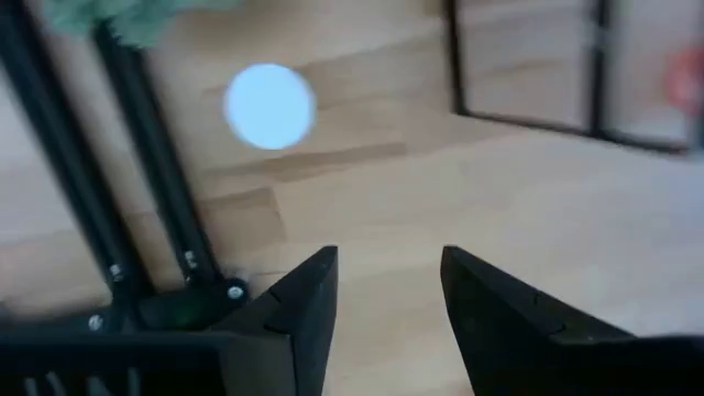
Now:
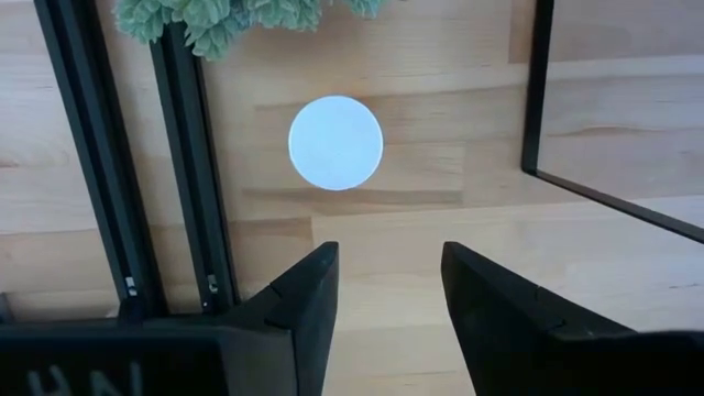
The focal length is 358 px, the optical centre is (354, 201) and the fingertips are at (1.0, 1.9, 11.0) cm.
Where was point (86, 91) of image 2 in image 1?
[36, 98]
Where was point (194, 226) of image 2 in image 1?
[164, 209]
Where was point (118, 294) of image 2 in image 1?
[107, 284]
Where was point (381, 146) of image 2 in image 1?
[316, 110]
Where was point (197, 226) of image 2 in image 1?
[167, 209]
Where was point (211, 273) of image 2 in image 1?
[188, 250]
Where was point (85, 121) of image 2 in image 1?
[44, 128]
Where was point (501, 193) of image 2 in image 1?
[438, 137]
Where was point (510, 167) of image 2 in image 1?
[443, 112]
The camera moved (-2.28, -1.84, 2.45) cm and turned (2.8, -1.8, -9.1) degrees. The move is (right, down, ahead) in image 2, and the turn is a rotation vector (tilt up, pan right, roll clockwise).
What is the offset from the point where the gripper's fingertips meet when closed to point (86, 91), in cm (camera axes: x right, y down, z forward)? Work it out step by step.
Match in image 1: (36, 98)
Lens distortion: small
Corrected for the turn = (36, 98) rotated by (-2.8, 1.8, 9.1) degrees = (78, 73)
Disparity in y = 73 - 91 = -18 px
Pixels from centre = 73 - 201 = -128 px
Depth = (focal length × move down - pixels from centre × move ahead) / disparity = (358 × (-1.84) - (-128) × 2.45) / (-18) = (-658.72 - (-313.6)) / (-18) = -345.12 / (-18) = 19.2 cm
Right of the camera ≈ -14.6 cm
Down from the camera ≈ -6.0 cm
From the fingertips = (right, down, depth) - fingertips = (-14.6, -6.0, 19.2) - (1.0, 1.9, 11.0) = (-15.6, -7.9, 8.2) cm
Between the fingers? no
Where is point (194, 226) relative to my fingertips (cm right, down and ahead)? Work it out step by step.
Match in image 1: (164, 209)
Lens distortion: small
Corrected for the turn = (164, 209) rotated by (-2.8, 1.8, 9.1) degrees = (178, 197)
Disparity in y = 197 - 226 = -29 px
Pixels from centre = 197 - 201 = -4 px
Depth = (focal length × move down - pixels from centre × move ahead) / disparity = (358 × (-1.84) - (-4) × 2.45) / (-29) = (-658.72 - (-9.8)) / (-29) = -648.92 / (-29) = 22.4 cm
Right of the camera = (x - centre x) × depth / focal length = (194 - 354) × 22.4 / 358 = -10.0 cm
Down from the camera = (y - centre y) × depth / focal length = (226 - 201) × 22.4 / 358 = 1.6 cm
From the fingertips = (right, down, depth) - fingertips = (-10.0, 1.6, 22.4) - (1.0, 1.9, 11.0) = (-11.0, -0.3, 11.4) cm
Between the fingers? no
